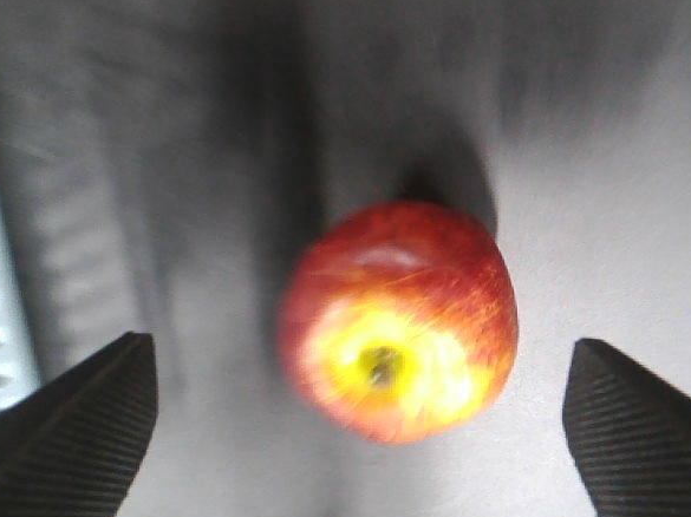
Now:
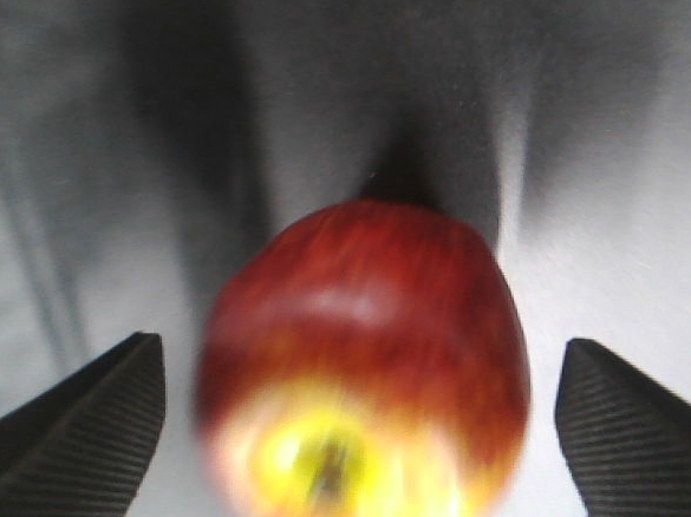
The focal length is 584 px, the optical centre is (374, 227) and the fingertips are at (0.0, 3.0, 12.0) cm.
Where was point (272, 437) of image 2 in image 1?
[344, 339]
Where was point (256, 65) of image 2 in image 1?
[321, 109]
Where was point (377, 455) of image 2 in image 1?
[415, 353]
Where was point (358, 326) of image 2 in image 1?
[404, 266]
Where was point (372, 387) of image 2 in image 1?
[413, 306]
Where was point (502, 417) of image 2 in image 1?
[498, 333]
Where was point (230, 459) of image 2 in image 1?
[314, 358]
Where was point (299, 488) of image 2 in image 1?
[358, 376]
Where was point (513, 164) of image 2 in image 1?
[505, 182]
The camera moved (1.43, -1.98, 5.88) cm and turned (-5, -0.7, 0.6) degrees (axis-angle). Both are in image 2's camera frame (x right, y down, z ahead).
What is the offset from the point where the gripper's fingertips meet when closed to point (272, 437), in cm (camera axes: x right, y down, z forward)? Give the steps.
Same point in image 1: (344, 339)
Lens distortion: small
Without the rotation = (344, 339) rotated by (5, 0.7, -0.6) degrees = (352, 287)
Shift in y = 287 − 437 = -150 px
Pixels from centre = 287 − 227 = 60 px
Depth = (focal length × move down − pixels from centre × move ahead) ÷ shift = (584 × (-1.98) − 60 × 5.88) ÷ (-150) = (-1156.32 − 352.8) ÷ (-150) = -1509.12 ÷ (-150) = 10.1 cm
Right of the camera = (x − centre x) × depth ÷ focal length = (272 − 374) × 10.1 ÷ 584 = -1.8 cm
Down from the camera = (y − centre y) × depth ÷ focal length = (437 − 227) × 10.1 ÷ 584 = 3.6 cm
Offset = (right, down, depth) − fingertips = (-1.8, 3.6, 10.1) − (0.0, 3.0, 12.0) = (-1.8, 0.6, -1.9) cm
Would closing now pinch that exact spot? yes
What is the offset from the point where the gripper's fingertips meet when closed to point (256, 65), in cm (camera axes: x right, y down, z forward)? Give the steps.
Same point in image 1: (321, 109)
Lens distortion: small
Without the rotation = (321, 109) rotated by (5, 0.7, -0.6) degrees = (326, 56)
Shift in x = 326 − 256 = 70 px
Pixels from centre = 326 − 374 = -48 px
Depth = (focal length × move right − pixels from centre × move ahead) ÷ shift = (584 × 1.43 − (-48) × 5.88) ÷ 70 = (835.12 − (-282.24)) ÷ 70 = 1117.36 ÷ 70 = 16.0 cm
Right of the camera = (x − centre x) × depth ÷ focal length = (256 − 374) × 16.0 ÷ 584 = -3.2 cm
Down from the camera = (y − centre y) × depth ÷ focal length = (65 − 227) × 16.0 ÷ 584 = -4.4 cm
Offset = (right, down, depth) − fingertips = (-3.2, -4.4, 16.0) − (0.0, 3.0, 12.0) = (-3.2, -7.4, 4.0) cm
Would closing now pinch that exact spot? no
